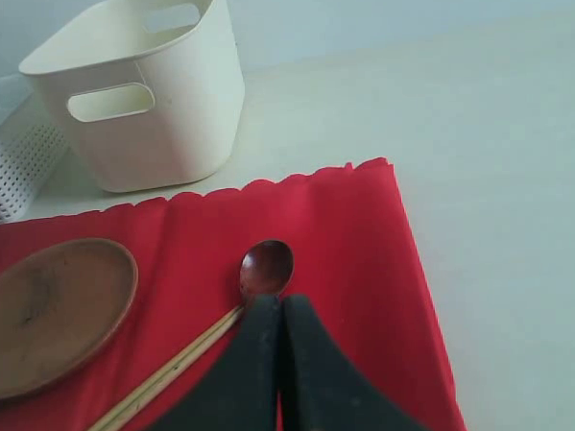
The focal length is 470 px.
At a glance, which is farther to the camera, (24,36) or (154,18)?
(24,36)

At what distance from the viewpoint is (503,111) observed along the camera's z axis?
0.464 metres

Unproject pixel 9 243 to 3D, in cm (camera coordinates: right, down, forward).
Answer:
(-27.1, 2.7, 46.1)

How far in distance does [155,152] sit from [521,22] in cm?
49.0

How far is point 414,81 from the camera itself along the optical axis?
0.550 m

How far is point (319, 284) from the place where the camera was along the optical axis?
1.111 feet

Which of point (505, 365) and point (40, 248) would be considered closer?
point (505, 365)

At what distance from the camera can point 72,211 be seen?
0.493 m

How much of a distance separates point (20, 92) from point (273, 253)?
0.467m

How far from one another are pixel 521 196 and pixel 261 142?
10.32 inches

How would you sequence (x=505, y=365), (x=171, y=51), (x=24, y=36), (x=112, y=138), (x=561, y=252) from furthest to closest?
(x=24, y=36), (x=112, y=138), (x=171, y=51), (x=561, y=252), (x=505, y=365)

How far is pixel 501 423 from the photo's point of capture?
25.1 cm

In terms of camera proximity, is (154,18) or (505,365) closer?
(505,365)

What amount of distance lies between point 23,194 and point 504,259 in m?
0.473

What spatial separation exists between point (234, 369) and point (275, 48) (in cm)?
63.1

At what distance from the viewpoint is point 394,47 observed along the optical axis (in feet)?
2.071

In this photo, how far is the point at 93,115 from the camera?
0.495m

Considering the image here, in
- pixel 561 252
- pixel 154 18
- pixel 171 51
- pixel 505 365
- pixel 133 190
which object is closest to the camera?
pixel 505 365

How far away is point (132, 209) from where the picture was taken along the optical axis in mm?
462

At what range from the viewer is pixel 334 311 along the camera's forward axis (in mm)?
319

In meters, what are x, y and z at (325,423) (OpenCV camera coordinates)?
(0.005, 0.029, 0.067)

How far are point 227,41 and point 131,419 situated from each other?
39.1 centimetres

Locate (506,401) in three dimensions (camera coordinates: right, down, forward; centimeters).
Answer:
(11.5, 9.8, 25.9)
